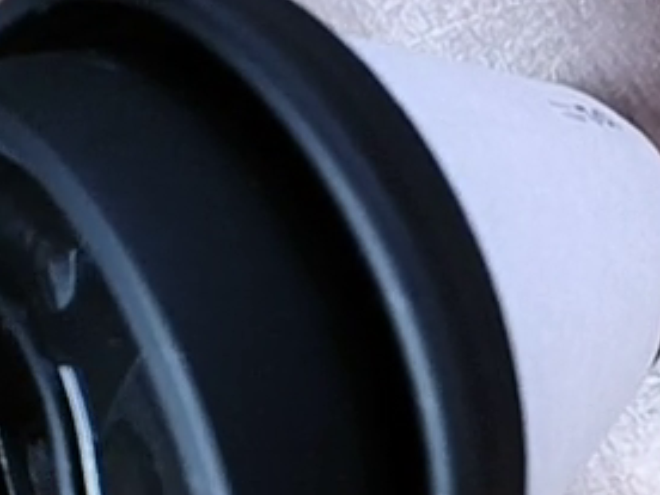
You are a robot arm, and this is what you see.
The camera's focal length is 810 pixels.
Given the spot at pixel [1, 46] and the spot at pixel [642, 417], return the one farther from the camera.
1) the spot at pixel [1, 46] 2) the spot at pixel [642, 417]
2
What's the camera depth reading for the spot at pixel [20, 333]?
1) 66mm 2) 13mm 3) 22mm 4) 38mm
1
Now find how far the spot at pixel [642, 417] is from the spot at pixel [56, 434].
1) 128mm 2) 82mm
1
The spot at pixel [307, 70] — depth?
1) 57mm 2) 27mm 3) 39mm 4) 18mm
1
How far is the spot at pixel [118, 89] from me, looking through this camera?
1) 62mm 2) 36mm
1
